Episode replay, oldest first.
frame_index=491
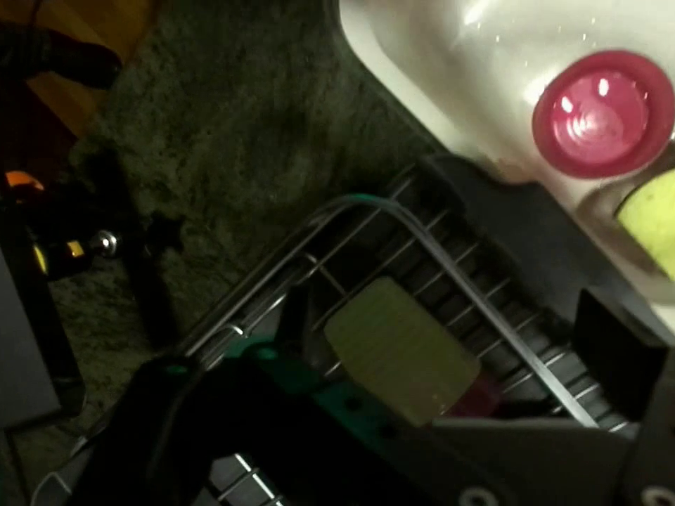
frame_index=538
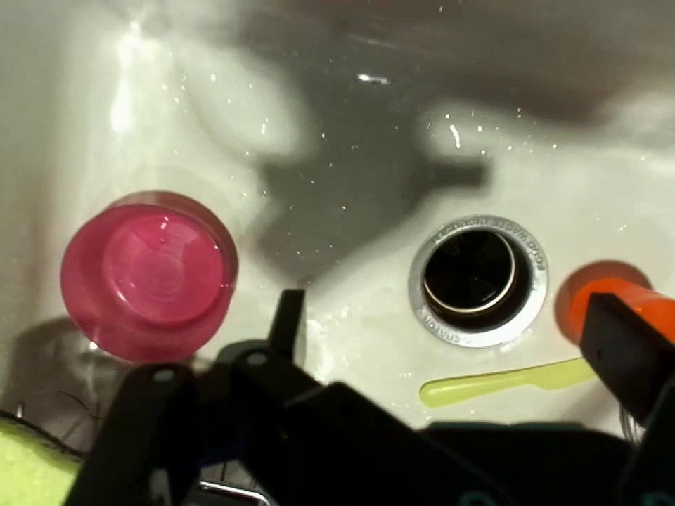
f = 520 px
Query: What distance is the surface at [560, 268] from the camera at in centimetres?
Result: 41.4 cm.
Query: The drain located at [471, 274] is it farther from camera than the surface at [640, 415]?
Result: Yes.
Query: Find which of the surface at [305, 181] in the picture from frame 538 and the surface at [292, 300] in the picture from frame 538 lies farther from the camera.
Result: The surface at [305, 181] in the picture from frame 538.
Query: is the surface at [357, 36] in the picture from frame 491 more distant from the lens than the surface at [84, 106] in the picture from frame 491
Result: No.
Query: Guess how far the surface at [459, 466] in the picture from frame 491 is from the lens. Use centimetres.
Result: 7.4 cm.
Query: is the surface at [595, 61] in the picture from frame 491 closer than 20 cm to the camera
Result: No.
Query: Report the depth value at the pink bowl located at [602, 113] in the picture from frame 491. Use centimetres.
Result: 53.4 cm.
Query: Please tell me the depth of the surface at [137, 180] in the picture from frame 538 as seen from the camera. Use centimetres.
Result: 39.8 cm.
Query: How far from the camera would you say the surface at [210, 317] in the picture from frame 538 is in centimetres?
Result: 40.8 cm.
